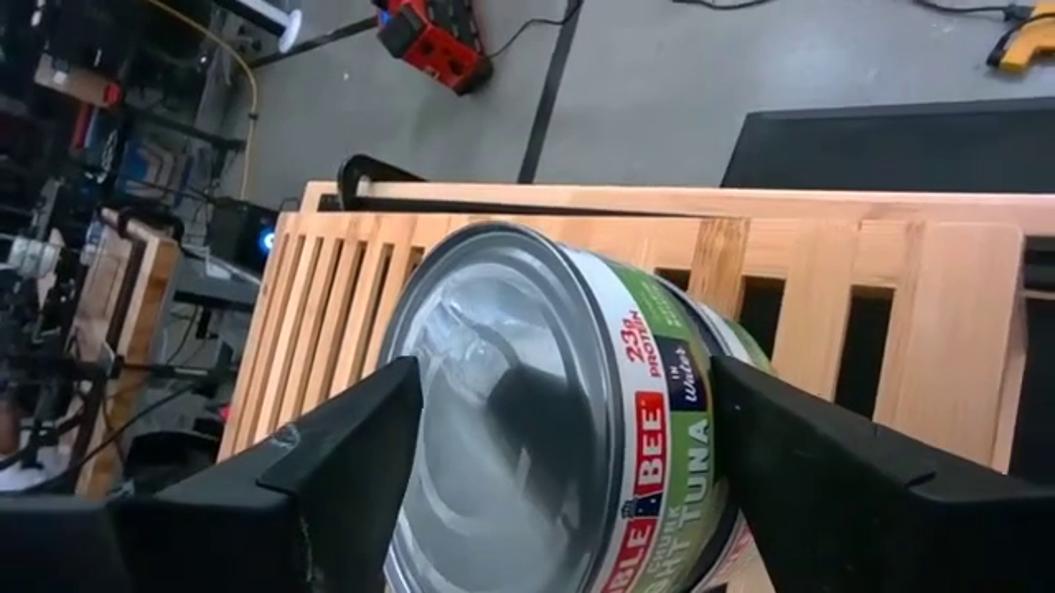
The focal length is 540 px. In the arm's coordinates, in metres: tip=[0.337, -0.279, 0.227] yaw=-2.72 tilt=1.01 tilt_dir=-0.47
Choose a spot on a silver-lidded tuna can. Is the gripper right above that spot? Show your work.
Silver-lidded tuna can: pixel (561, 430)
Spot straight below the gripper: (575, 387)
Offset right in the image ≈ 0.008 m, ignoring height (the point only appears left of the landing spot because of the viewpoint)
Offset up in the image ≈ -0.010 m
Image right, in the arm's axes = (cos(yaw), sin(yaw)) = (cos(-2.72), sin(-2.72)) = (-0.912, -0.409)
Image up, in the arm's axes = (-sin(yaw), cos(yaw)) = (0.409, -0.912)
Move = offset right · image right + offset up · image up = 0.008 · (-0.912, -0.409) + (-0.010) · (0.409, -0.912) = (-0.011, 0.006) m
Target = tip + move = (0.337, -0.279) + (-0.011, 0.006) = (0.326, -0.273) m
Length of the move = √((-0.011)² + 0.006²) = 0.013 m
Lined up (within 0.02 m)? 0.013 < 0.02, so yes
